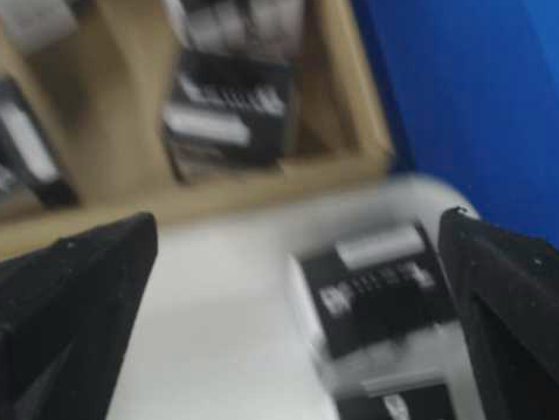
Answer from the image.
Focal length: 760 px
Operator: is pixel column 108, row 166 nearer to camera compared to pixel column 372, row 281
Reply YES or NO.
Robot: NO
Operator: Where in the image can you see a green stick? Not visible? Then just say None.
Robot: None
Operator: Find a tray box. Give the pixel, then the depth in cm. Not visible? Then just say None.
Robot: column 378, row 287, 31.4 cm
